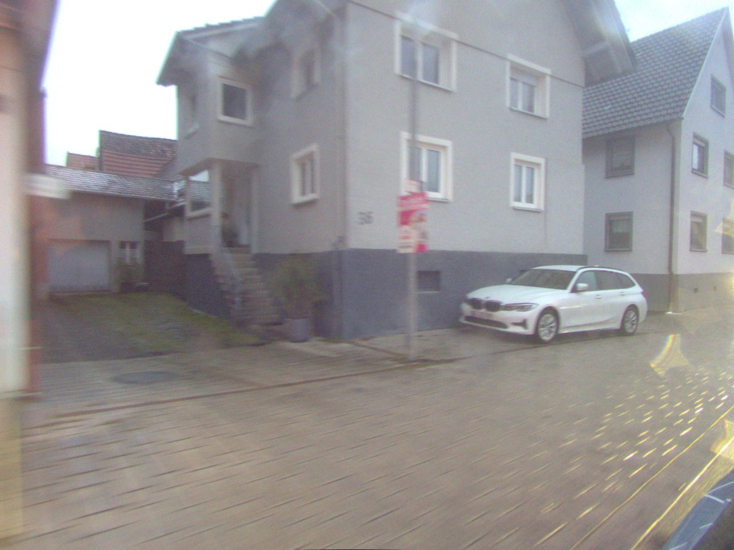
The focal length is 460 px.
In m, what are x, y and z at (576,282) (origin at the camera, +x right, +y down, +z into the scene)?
(4.13, 0.14, 9.12)

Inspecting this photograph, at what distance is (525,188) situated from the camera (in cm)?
1158

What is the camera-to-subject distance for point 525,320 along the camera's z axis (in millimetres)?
8345

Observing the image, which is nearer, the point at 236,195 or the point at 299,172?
the point at 299,172

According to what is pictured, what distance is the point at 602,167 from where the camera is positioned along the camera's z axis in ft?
59.8

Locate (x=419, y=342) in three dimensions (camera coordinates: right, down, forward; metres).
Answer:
(0.92, 1.16, 8.21)

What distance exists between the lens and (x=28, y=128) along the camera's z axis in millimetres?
4465

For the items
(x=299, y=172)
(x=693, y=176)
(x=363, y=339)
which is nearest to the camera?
(x=363, y=339)

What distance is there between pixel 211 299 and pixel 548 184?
9.48m

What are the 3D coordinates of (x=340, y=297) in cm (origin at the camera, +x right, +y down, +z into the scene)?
(-51, 41, 859)

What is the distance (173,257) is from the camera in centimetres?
1871

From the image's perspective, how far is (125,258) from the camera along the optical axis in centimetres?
1871

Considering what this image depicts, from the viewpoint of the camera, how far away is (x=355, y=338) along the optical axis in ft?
28.5

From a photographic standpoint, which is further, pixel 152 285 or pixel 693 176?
pixel 152 285

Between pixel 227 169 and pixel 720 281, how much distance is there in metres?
19.2

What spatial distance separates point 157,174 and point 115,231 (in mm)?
8706

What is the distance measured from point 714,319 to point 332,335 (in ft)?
39.7

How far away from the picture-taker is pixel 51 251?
56.3 feet

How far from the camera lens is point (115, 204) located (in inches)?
729

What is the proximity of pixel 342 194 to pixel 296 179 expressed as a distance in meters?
2.44

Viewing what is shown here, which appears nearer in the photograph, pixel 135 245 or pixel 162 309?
pixel 162 309

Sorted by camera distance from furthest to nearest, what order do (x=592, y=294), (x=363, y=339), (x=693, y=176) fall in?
(x=693, y=176)
(x=592, y=294)
(x=363, y=339)

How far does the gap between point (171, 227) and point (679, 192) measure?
66.0 ft
